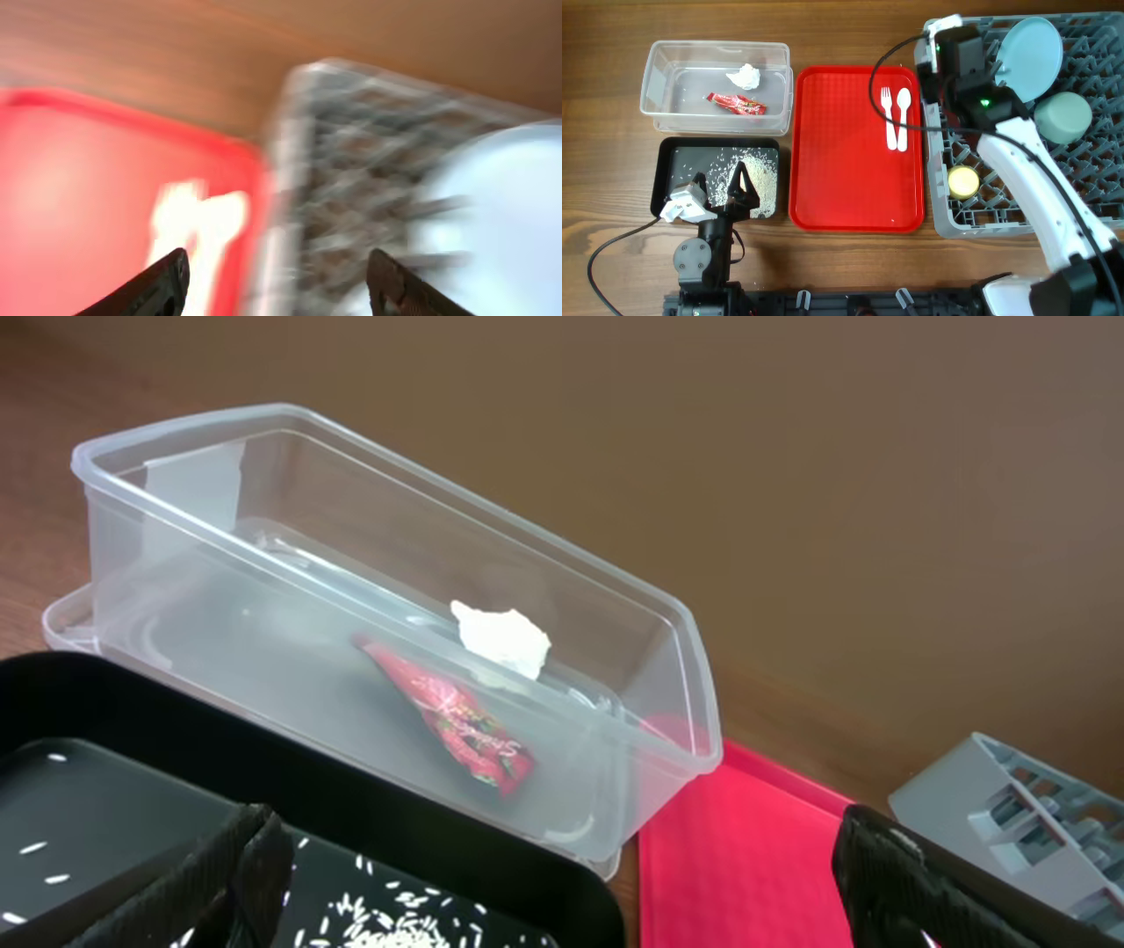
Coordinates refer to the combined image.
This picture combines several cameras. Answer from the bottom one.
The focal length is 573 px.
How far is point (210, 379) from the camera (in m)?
0.556
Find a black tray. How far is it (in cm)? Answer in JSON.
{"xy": [106, 826], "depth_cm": 21.9}
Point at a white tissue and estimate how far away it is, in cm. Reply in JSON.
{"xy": [501, 639], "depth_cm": 37.6}
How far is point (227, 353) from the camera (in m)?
0.543
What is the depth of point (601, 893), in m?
0.255
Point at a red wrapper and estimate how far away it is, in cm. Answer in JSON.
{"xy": [453, 719], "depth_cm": 27.4}
